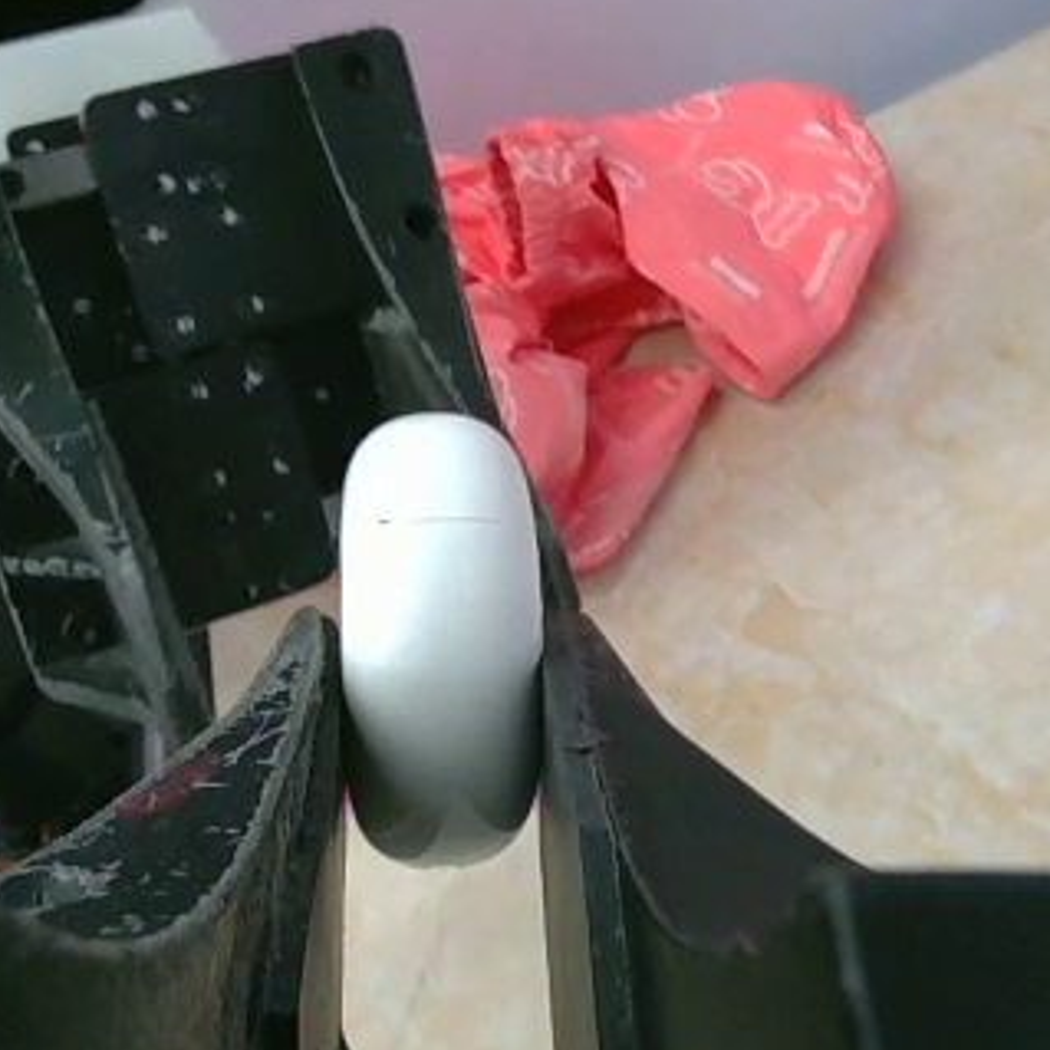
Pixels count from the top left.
Question: Figure out the length of the white earbud. [centimeters] Digits only.
Answer: 4.5

Question: The white earbud less wide than 3.6 centimetres?
Answer: yes

